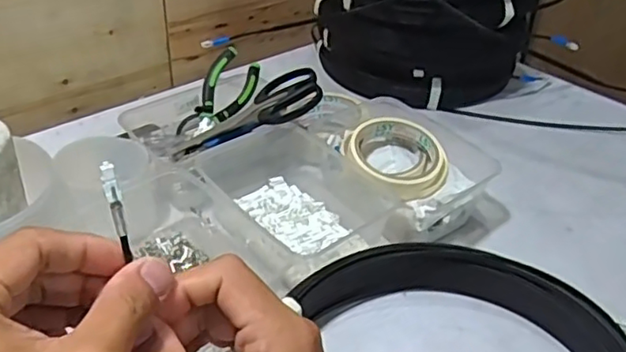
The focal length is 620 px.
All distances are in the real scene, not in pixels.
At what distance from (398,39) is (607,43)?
2.608 ft

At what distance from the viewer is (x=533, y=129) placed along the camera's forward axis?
0.77m

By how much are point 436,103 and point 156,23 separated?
0.42m

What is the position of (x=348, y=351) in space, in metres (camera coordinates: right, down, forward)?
(0.029, 0.141, 0.494)

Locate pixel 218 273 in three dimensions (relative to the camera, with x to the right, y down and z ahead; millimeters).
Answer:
(-42, 43, 271)

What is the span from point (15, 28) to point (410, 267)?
1.915 ft

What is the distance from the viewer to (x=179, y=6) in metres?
0.91

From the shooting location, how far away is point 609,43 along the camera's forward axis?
132.4 centimetres

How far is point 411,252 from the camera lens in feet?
1.70

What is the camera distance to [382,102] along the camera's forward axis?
2.268 ft

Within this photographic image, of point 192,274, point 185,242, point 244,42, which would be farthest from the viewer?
point 244,42

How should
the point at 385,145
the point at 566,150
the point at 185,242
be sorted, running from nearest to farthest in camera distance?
the point at 185,242 → the point at 385,145 → the point at 566,150

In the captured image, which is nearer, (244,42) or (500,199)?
(500,199)

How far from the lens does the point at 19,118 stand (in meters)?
0.83

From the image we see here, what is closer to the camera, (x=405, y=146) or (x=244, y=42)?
(x=405, y=146)

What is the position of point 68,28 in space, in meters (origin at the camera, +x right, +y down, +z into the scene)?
(-0.326, -0.196, 0.820)

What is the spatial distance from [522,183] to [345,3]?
305 millimetres

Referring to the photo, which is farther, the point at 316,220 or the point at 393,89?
the point at 393,89

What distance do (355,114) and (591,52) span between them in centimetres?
88.7

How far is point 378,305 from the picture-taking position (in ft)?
1.77

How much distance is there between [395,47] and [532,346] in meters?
0.40

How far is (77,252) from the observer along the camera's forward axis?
252mm

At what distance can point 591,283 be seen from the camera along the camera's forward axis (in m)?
0.56
